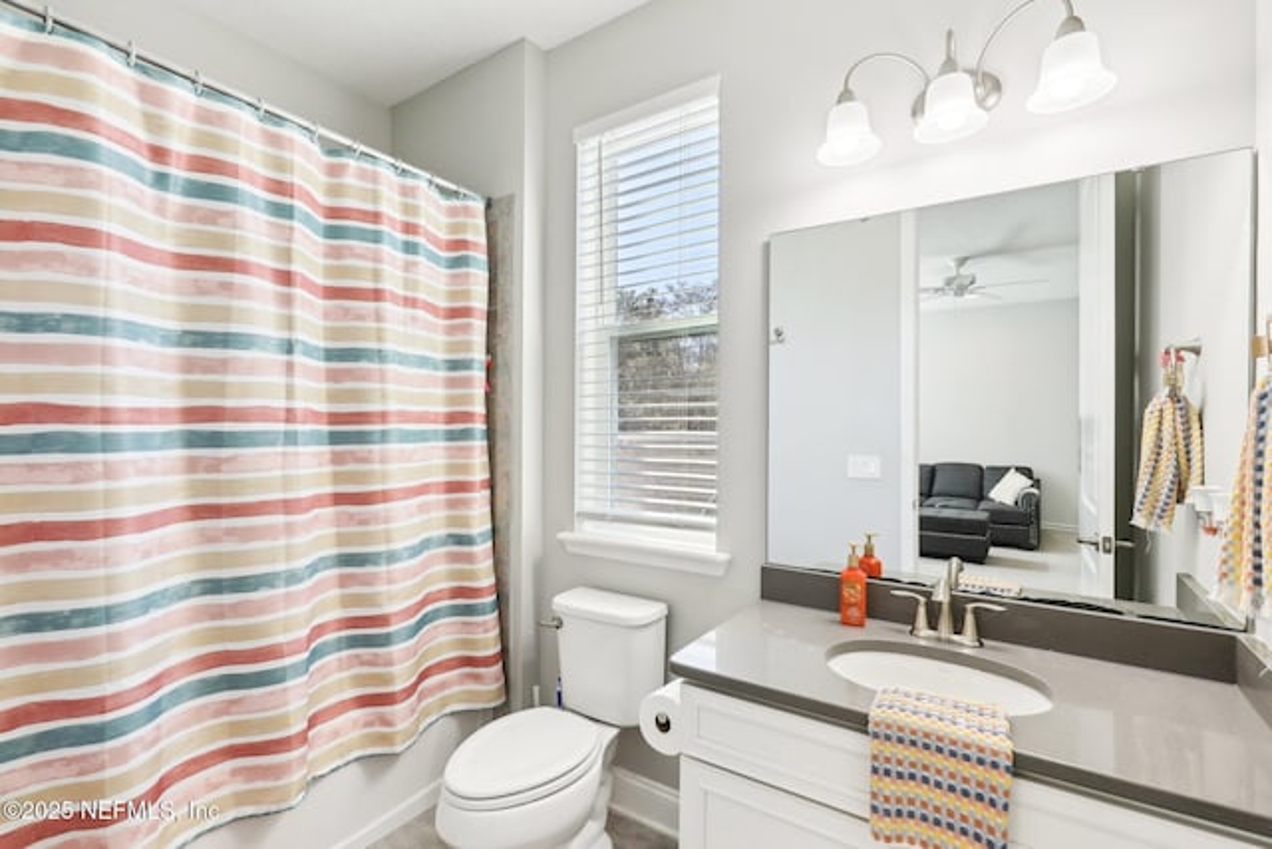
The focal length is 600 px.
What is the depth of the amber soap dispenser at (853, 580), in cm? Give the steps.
Edge pixels: (853, 544), (852, 626)
Real span ≈ 20.2 cm
Span in pixels = √((853 - 852)² + (626 - 544)²) = 82 px
Distance from the camera = focal length × real span / span in pixels = 600 × 20.2 / 82 = 147.8 cm
